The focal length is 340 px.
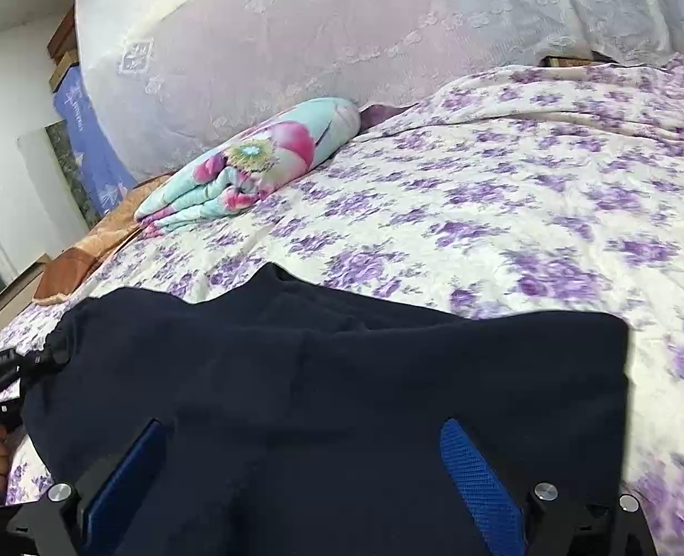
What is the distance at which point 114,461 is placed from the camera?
0.069 metres

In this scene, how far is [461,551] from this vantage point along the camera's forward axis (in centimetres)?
8.1

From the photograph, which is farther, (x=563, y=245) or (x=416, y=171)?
(x=416, y=171)

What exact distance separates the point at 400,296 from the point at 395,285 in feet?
0.051

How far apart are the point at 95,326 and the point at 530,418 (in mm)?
364

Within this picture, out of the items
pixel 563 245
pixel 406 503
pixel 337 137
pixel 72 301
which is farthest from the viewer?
pixel 337 137

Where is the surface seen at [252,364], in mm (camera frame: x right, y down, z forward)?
(-50, 48, 181)

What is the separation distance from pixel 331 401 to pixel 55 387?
283 mm

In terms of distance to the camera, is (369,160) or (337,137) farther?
(337,137)

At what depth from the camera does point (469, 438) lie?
0.293ft

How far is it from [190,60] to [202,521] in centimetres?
109.0

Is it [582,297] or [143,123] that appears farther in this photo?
[143,123]

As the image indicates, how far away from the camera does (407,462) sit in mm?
116

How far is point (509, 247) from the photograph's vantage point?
0.751 ft

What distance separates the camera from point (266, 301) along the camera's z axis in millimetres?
246

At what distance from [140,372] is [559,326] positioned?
0.887 ft

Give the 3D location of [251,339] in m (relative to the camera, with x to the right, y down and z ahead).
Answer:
(-0.054, 0.037, 0.198)

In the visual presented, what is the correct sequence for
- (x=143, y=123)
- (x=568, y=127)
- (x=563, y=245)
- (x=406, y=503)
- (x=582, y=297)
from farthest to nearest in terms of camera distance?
(x=143, y=123), (x=568, y=127), (x=563, y=245), (x=582, y=297), (x=406, y=503)

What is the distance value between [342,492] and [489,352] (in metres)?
0.088

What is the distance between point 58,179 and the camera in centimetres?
129.3

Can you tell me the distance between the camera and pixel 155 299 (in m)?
0.292

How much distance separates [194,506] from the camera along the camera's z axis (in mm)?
115

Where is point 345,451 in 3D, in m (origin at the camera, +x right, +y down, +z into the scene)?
(0.002, 0.070, 0.127)
